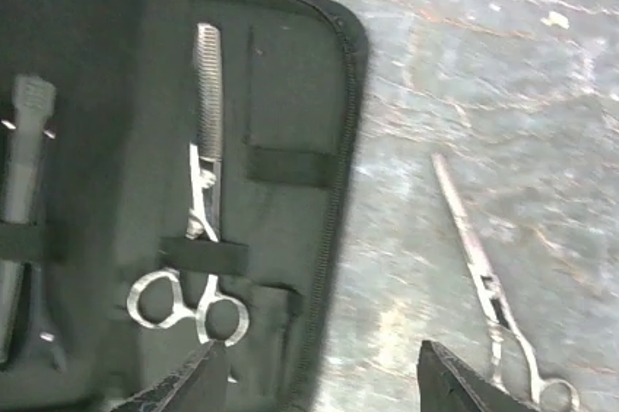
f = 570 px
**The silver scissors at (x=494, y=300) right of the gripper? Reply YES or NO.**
YES

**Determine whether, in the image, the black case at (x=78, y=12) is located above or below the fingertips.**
above

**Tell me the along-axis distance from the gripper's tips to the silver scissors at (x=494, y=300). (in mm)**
96 mm

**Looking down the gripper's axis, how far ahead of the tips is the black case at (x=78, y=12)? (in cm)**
19.0 cm

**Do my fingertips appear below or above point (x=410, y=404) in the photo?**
above

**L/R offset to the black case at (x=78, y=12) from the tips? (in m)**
0.117 m to the left

